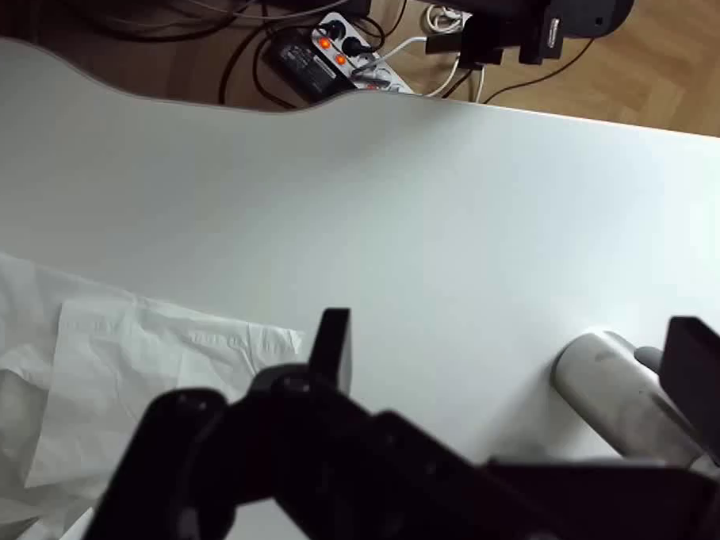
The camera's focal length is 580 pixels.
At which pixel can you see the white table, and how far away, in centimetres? x=430, y=209, 55.3 cm
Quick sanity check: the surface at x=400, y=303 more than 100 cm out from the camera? No.
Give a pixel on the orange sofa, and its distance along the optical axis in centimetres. Orange sofa not visible.
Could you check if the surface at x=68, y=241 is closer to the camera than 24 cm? No.
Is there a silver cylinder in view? Yes.
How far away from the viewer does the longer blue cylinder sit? No longer blue cylinder visible.
